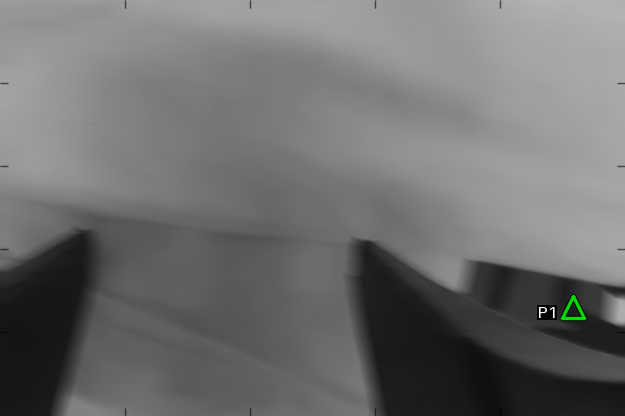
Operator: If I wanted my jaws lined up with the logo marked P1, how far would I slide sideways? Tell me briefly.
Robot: 12.3cm to the right to line up with the logo marked P1.
